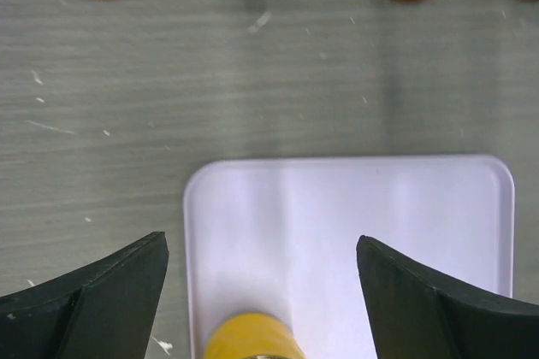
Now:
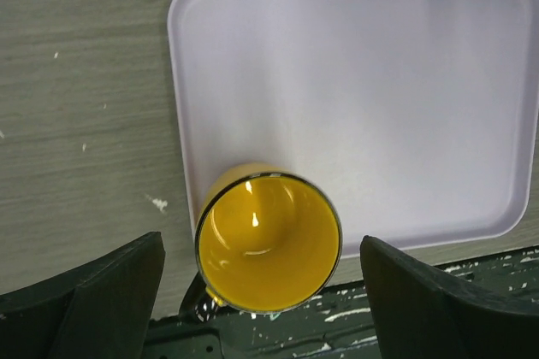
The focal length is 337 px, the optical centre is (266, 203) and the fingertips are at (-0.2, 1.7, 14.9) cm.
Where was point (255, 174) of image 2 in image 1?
[256, 358]
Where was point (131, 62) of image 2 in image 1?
[150, 225]
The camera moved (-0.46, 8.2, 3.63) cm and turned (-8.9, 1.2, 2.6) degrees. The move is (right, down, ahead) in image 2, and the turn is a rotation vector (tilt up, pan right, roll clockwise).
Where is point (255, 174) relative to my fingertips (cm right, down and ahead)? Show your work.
Match in image 1: (256, 358)
Lens distortion: small
Without the rotation = (256, 358) rotated by (8.9, -1.2, -2.6) degrees = (255, 299)
Parallax in y = 299 − 174 = 125 px
Pixels from centre = 299 − 203 = 96 px
Depth = (focal length × move down − pixels from centre × move ahead) ÷ parallax = (337 × 8.2 − 96 × 3.63) ÷ 125 = (2763.4 − 348.48) ÷ 125 = 2414.92 ÷ 125 = 19.3 cm
Right of the camera = (x − centre x) × depth ÷ focal length = (255 − 266) × 19.3 ÷ 337 = -0.6 cm
Down from the camera = (y − centre y) × depth ÷ focal length = (174 − 203) × 19.3 ÷ 337 = -1.7 cm
From the fingertips = (right, down, depth) − fingertips = (-0.6, -1.7, 19.3) − (-0.2, 1.7, 14.9) = (-0.4, -3.4, 4.4) cm
Is that point where the fingertips would close? no
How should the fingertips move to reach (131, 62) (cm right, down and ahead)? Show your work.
Match in image 1: (150, 225)
Lens distortion: small
Without the rotation = (150, 225) rotated by (8.9, -1.2, -2.6) degrees = (142, 178)
Parallax in y = 178 − 62 = 116 px
Pixels from centre = 178 − 203 = -25 px
Depth = (focal length × move down − pixels from centre × move ahead) ÷ parallax = (337 × 8.2 − (-25) × 3.63) ÷ 116 = (2763.4 − (-90.75)) ÷ 116 = 2854.15 ÷ 116 = 24.6 cm
Right of the camera ≈ -10.0 cm
Down from the camera ≈ -10.4 cm
From the fingertips = (right, down, depth) − fingertips = (-10.0, -10.4, 24.6) − (-0.2, 1.7, 14.9) = (-9.8, -12.1, 9.7) cm
Is that point where the fingertips would close? no
